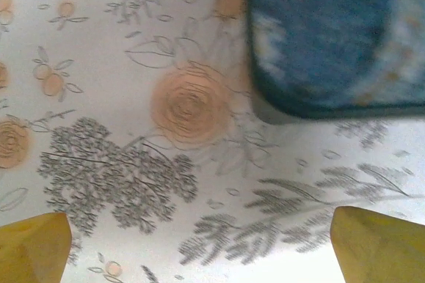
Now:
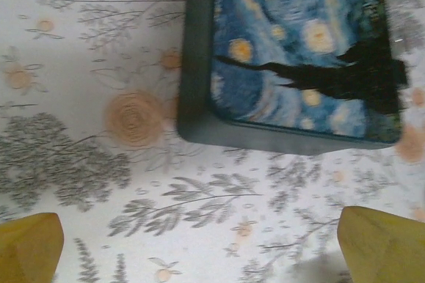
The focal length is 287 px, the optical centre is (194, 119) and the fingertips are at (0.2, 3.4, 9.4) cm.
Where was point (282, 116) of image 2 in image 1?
out of view
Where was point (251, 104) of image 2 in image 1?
[359, 62]
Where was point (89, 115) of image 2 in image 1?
[133, 111]
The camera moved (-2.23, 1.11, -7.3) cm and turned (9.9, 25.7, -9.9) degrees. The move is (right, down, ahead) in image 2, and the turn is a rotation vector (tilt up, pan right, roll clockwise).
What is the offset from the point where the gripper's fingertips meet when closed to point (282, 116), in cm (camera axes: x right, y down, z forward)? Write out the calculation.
In image 1: out of view, so can't triangulate
Depth by eye ~ 14.8 cm
Right of the camera = (x - centre x) * depth / focal length = (282 - 194) * 14.8 / 287 = 4.5 cm
Down from the camera = (y - centre y) * depth / focal length = (116 - 119) * 14.8 / 287 = -0.2 cm
Offset = (right, down, depth) - fingertips = (4.5, -0.2, 14.8) - (0.2, 3.4, 9.4) = (4.3, -3.6, 5.4) cm
Between the fingers? no
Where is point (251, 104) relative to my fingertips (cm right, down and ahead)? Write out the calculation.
In image 1: (359, 62)
Lens distortion: small
Corrected for the turn = (359, 62) rotated by (-9.9, -25.7, 9.9) degrees = (216, 132)
Shift in x = 216 - 251 = -35 px
Pixels from centre = 216 - 194 = 22 px
Depth = (focal length * move right - pixels from centre * move ahead) / shift = (287 * (-2.23) - 22 * (-7.3)) / (-35) = (-640.01 - (-160.6)) / (-35) = -479.41 / (-35) = 13.7 cm
Right of the camera = (x - centre x) * depth / focal length = (251 - 194) * 13.7 / 287 = 2.7 cm
Down from the camera = (y - centre y) * depth / focal length = (104 - 119) * 13.7 / 287 = -0.7 cm
Offset = (right, down, depth) - fingertips = (2.7, -0.7, 13.7) - (0.2, 3.4, 9.4) = (2.5, -4.1, 4.3) cm
Between the fingers? no
